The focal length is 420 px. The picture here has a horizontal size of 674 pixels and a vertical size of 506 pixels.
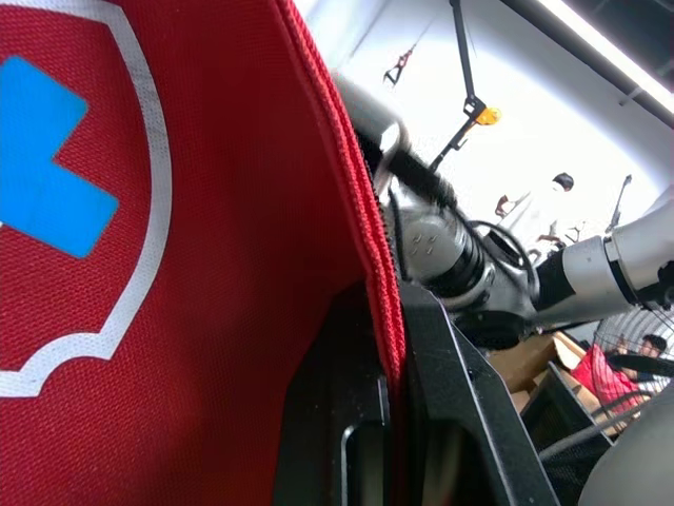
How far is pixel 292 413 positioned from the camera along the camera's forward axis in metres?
0.06

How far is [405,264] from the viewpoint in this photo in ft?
0.97

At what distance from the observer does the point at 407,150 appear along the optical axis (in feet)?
0.54

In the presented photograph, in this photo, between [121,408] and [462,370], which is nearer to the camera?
[462,370]

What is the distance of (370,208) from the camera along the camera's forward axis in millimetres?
67

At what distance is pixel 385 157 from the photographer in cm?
16.3

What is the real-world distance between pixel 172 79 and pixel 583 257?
1.108 ft

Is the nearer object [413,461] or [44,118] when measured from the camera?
[413,461]

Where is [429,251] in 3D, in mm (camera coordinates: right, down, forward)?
(63, -4, 296)

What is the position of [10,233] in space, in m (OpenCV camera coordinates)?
(-0.069, -0.005, 0.084)

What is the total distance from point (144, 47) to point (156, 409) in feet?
0.28

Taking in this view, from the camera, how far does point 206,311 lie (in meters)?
0.10

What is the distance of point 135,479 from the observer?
0.289ft

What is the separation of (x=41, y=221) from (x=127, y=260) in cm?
1.9

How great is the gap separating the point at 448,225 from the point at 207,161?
221 millimetres

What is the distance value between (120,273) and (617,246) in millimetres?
345

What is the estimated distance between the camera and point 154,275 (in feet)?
0.31

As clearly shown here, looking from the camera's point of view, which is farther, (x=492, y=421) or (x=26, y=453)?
(x=26, y=453)

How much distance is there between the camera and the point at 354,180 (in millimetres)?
66

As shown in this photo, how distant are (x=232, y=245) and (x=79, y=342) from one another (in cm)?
3.8

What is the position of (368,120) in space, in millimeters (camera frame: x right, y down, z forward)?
(11, -52, 158)
